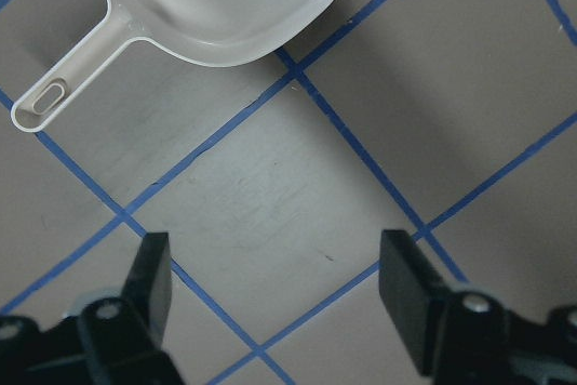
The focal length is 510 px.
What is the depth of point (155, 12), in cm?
48.5
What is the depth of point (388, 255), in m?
0.145
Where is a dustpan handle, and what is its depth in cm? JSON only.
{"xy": [103, 44], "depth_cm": 42.7}
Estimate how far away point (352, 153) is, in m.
0.540
